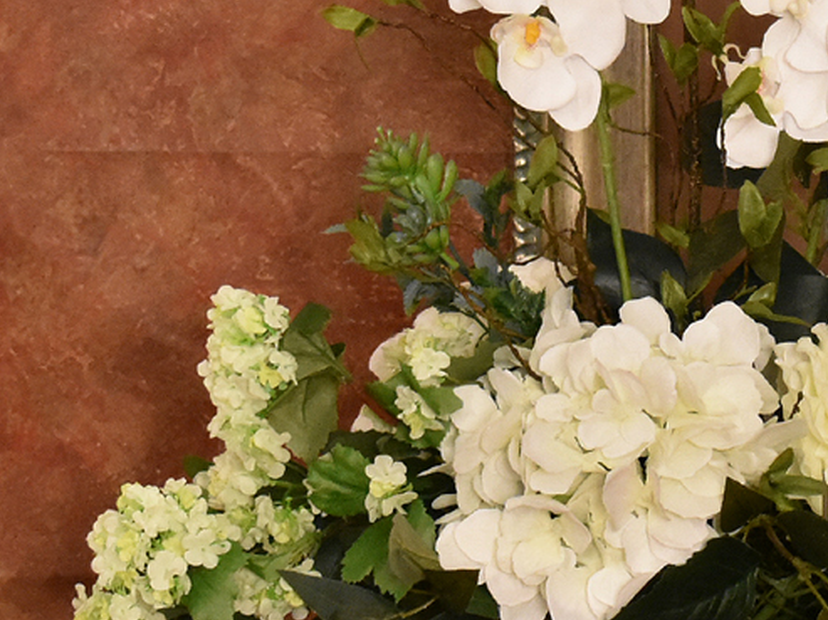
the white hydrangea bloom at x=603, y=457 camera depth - 119 cm.
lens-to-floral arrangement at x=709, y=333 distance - 122 cm.
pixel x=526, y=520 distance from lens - 122 cm.
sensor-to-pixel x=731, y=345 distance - 122 cm.
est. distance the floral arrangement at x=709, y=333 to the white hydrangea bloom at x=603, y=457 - 8 cm.
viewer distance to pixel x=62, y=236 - 159 cm.
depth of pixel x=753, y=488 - 123 cm.
